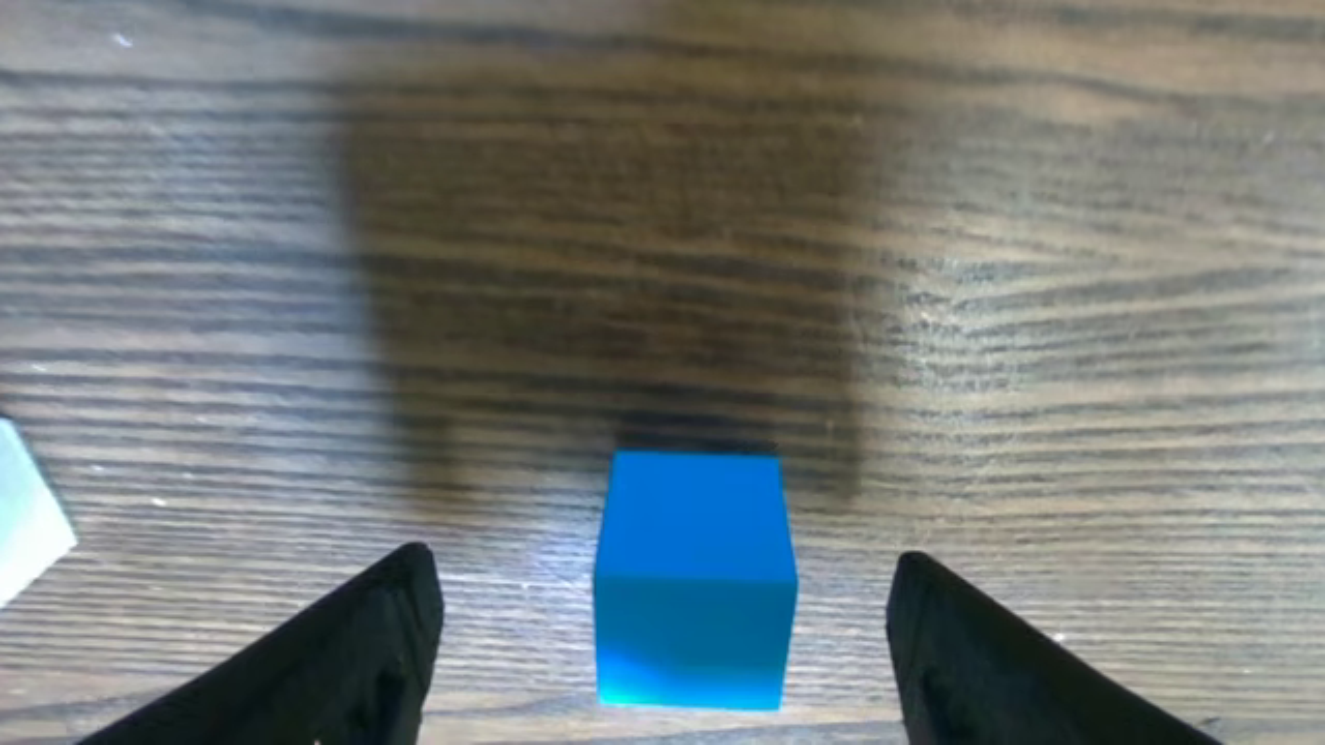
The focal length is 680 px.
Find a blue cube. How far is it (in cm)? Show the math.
Pixel: (696, 557)
Endpoints: (594, 577), (795, 584)
Apparent span = sqrt((795 - 594)^2 + (584 - 577)^2) = 201 px
True span ≈ 2.5 cm
Depth = focal length * true span / apparent span = 680 * 2.5 / 201 = 8.5 cm
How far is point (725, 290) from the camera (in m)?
0.093
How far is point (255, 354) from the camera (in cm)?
10.0
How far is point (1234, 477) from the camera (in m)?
0.104
